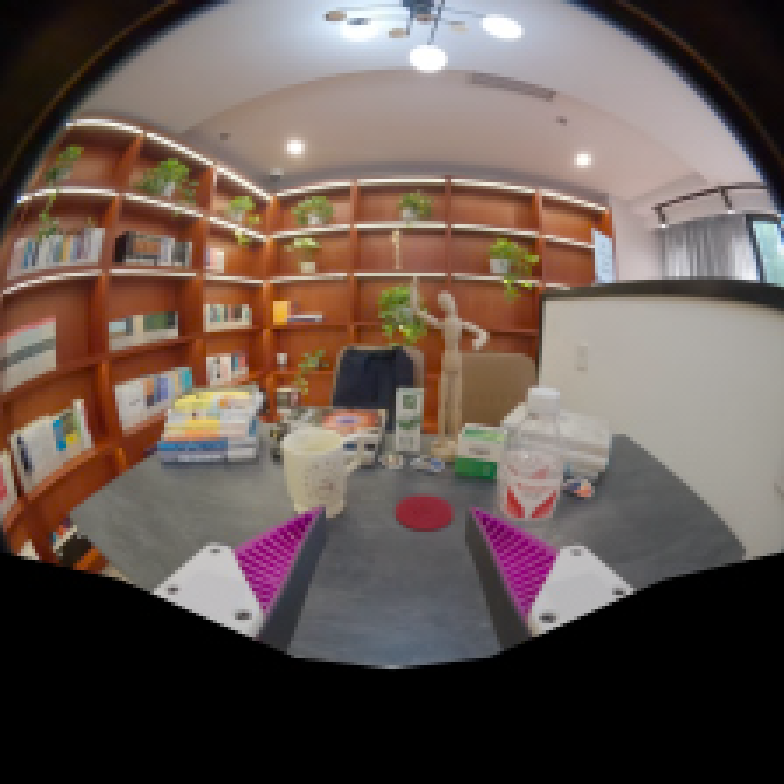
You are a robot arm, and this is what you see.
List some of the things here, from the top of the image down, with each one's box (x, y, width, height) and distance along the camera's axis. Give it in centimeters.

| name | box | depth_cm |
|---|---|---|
| potted green plant | [399, 189, 35, 31] | 212.4 |
| potted green plant | [290, 196, 42, 28] | 216.8 |
| potted green plant | [284, 234, 38, 39] | 230.6 |
| potted green plant | [490, 238, 49, 63] | 211.4 |
| wooden mannequin figure | [410, 276, 80, 186] | 59.1 |
| potted green plant | [378, 287, 49, 59] | 228.0 |
| chair | [329, 343, 95, 87] | 122.6 |
| potted green plant | [294, 350, 32, 49] | 257.3 |
| chair | [462, 354, 74, 73] | 121.1 |
| clear plastic bottle | [497, 388, 67, 137] | 24.3 |
| green and white box | [396, 388, 28, 67] | 60.3 |
| book | [284, 406, 104, 60] | 67.7 |
| green and white box | [455, 424, 53, 56] | 51.3 |
| white mug | [280, 427, 84, 91] | 37.7 |
| red round coaster | [396, 497, 56, 35] | 43.3 |

